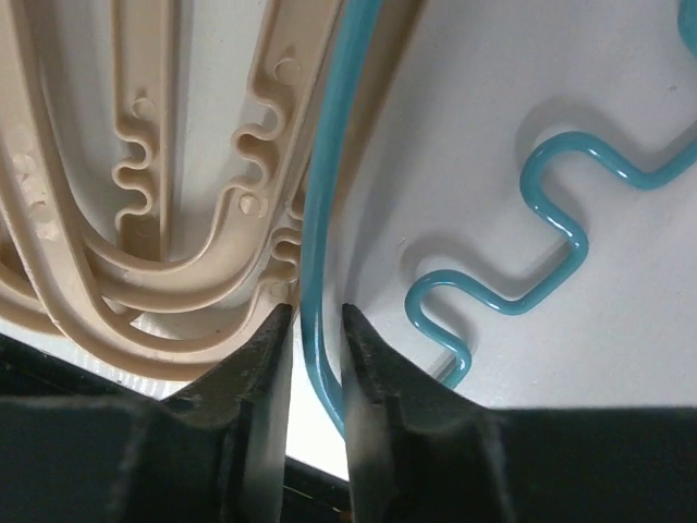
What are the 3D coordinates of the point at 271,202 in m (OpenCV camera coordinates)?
(-0.021, -0.016, 0.126)

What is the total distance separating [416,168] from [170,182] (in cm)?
7.3

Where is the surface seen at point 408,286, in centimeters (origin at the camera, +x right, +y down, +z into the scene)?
(1.9, 0.8, 14.8)

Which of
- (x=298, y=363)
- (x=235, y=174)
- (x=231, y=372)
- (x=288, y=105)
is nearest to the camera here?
(x=231, y=372)

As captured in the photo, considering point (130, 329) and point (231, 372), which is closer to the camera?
point (231, 372)

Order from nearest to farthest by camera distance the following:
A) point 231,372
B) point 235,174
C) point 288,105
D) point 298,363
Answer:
point 231,372 < point 288,105 < point 235,174 < point 298,363

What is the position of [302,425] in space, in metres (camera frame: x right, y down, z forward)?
(-0.018, 0.063, 0.179)

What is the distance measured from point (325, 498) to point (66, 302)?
0.134 metres

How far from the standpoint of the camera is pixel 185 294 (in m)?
0.150

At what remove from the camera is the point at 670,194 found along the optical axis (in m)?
0.128

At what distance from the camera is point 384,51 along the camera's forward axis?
11.9cm

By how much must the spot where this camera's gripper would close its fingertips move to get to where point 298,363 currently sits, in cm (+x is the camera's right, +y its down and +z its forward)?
(-0.7, 1.9, 1.6)

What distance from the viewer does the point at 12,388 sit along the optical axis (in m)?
0.203

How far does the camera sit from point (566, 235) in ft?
0.443

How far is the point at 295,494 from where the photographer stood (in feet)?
0.673

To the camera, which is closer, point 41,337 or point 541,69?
point 541,69

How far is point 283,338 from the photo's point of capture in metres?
0.122

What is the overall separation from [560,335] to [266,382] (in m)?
0.099

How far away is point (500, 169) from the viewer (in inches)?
5.12

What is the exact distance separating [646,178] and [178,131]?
0.425ft

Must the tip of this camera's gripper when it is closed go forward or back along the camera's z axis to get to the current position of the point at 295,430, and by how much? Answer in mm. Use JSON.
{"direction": "forward", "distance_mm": 31}

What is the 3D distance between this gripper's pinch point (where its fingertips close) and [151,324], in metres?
0.060

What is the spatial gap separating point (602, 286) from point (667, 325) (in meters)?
0.023

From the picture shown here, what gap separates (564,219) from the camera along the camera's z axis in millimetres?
133

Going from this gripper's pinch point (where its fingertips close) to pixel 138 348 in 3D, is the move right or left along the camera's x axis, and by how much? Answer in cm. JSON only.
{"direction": "left", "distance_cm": 6.0}

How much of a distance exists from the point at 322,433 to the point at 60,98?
0.471ft

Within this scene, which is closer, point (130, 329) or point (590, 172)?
point (590, 172)
